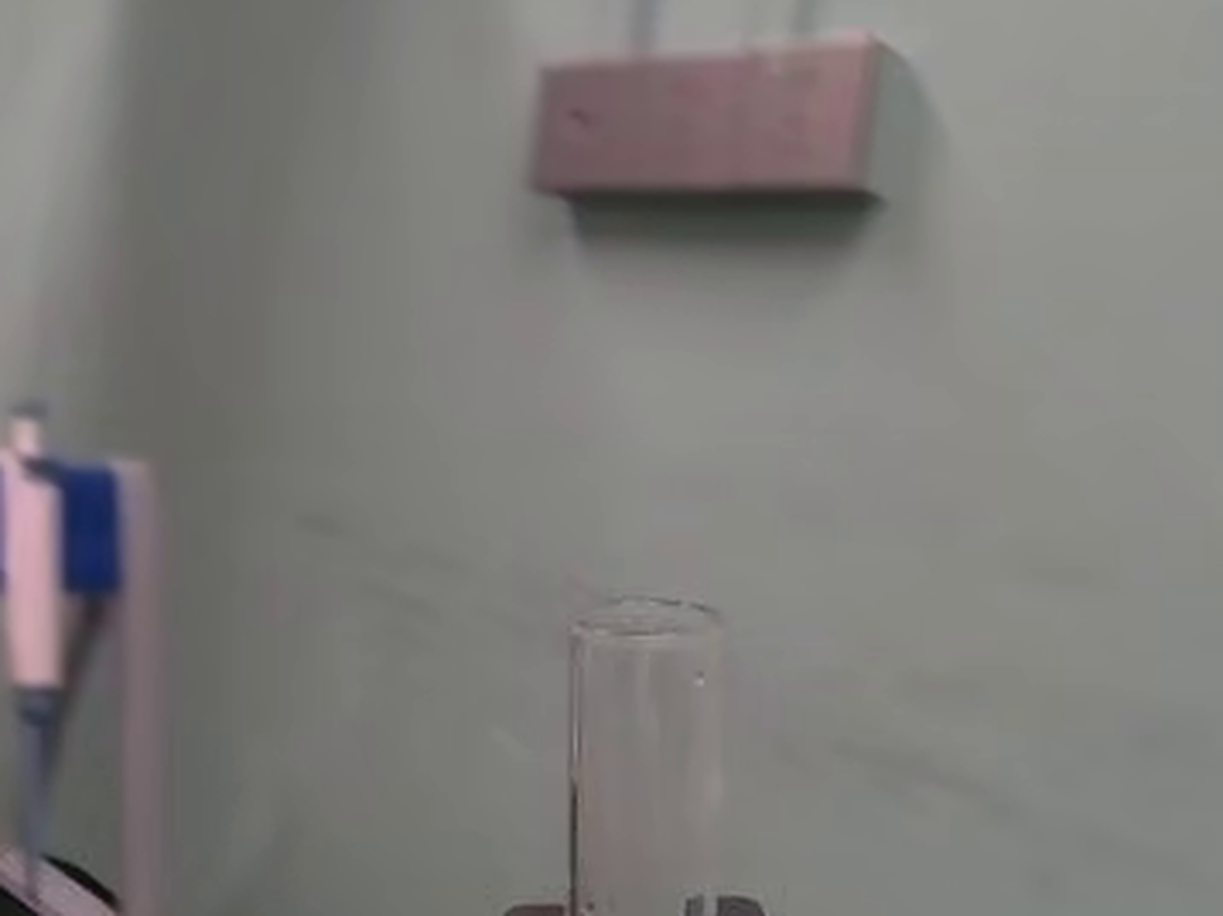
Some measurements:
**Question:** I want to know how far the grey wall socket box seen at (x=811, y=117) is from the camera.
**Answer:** About 79.3 centimeters

